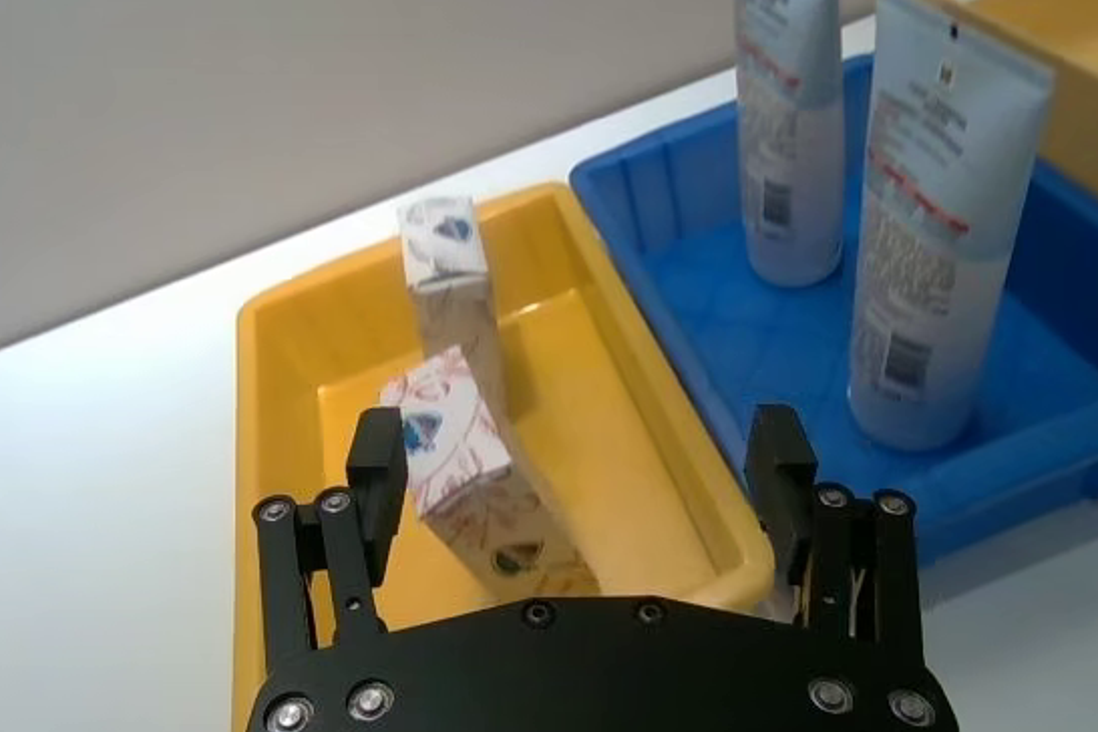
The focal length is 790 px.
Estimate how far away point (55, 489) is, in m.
0.454
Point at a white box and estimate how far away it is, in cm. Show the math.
Location: (483, 503)
Opposite edges: (428, 528), (528, 464)
Apparent size = √((528 − 428)² + (528 − 464)²) = 119 px
Actual size ≈ 3.9 cm
Distance = focal length × actual size / apparent size = 790 × 3.9 / 119 = 25.9 cm
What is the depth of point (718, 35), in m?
0.566
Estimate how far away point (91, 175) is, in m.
0.487
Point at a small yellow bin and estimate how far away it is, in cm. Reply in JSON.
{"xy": [658, 513], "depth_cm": 36.1}
